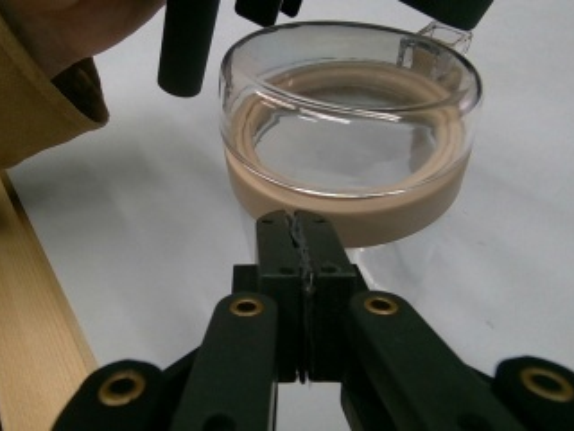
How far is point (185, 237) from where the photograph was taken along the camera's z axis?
223mm

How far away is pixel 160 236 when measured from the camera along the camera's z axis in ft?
0.74

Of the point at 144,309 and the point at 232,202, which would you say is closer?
the point at 144,309

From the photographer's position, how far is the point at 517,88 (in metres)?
0.29

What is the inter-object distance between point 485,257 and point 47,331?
0.22 meters

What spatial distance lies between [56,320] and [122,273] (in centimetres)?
3.9

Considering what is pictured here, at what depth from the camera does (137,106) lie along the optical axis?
31.7 centimetres

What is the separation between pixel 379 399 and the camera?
6.4cm

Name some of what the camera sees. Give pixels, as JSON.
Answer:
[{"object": "jar", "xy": [348, 123]}]

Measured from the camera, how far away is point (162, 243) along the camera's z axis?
0.22m

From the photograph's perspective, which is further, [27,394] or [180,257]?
[180,257]

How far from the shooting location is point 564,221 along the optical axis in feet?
0.70

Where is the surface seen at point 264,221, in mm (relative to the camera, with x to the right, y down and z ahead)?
(-7, 2, 110)

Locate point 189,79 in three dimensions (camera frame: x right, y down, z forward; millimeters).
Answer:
(-58, -80, 225)

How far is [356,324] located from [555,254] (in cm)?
18.0

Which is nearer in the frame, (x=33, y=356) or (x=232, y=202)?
(x=33, y=356)

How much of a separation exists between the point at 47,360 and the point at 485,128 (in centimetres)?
28.9

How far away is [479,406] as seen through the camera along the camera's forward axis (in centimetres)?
5.0
